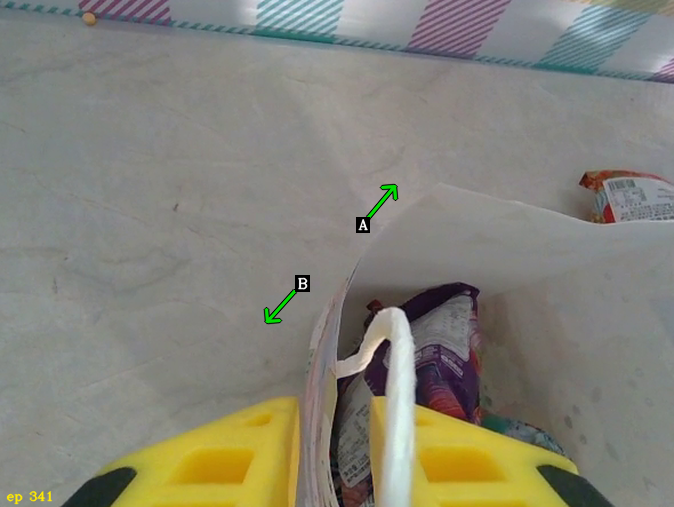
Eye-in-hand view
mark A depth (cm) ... 45
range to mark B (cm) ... 38
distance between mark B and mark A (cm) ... 18
